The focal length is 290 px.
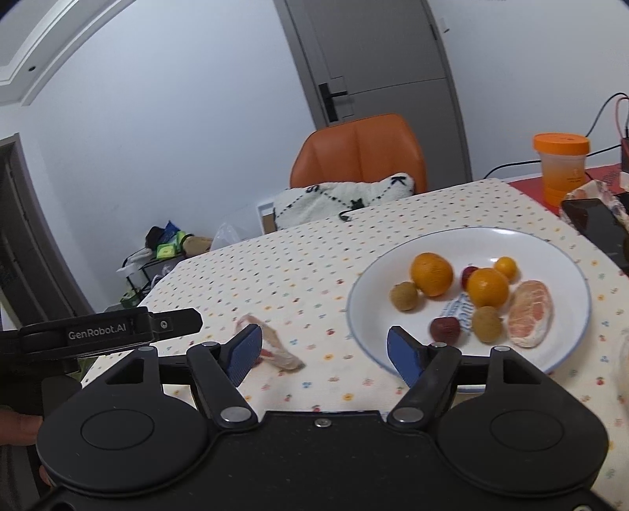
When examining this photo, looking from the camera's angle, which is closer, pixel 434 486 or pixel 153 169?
pixel 434 486

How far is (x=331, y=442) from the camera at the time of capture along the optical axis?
49mm

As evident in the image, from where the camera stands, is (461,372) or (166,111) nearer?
(461,372)

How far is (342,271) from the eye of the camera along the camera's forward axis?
370 millimetres

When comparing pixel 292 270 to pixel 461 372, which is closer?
pixel 461 372

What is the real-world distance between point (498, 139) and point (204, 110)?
1665mm

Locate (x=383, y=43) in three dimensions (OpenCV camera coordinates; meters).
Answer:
(0.342, -1.238, 1.320)

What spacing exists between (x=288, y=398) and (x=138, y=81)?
2145mm

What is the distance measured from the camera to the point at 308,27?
1.289 metres

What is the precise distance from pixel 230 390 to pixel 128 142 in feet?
7.253

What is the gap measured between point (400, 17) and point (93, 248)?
2.899 meters

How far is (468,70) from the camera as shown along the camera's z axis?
3.797 feet

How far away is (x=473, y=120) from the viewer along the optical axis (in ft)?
4.439

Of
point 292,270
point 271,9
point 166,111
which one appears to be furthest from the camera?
point 166,111

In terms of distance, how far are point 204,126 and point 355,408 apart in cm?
184.1

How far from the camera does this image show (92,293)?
85.00 inches

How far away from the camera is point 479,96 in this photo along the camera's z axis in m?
1.181

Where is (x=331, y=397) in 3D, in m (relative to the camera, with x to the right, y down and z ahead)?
(0.006, 0.105, 0.207)

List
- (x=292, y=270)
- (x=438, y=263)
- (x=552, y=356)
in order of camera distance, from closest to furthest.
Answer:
1. (x=552, y=356)
2. (x=438, y=263)
3. (x=292, y=270)

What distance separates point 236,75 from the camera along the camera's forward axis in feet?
4.717

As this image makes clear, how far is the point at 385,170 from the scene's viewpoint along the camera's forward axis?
2.978ft

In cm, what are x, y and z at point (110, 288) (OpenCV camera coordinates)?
(-195.7, 26.2, 217.2)

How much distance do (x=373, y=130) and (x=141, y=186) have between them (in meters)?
1.693
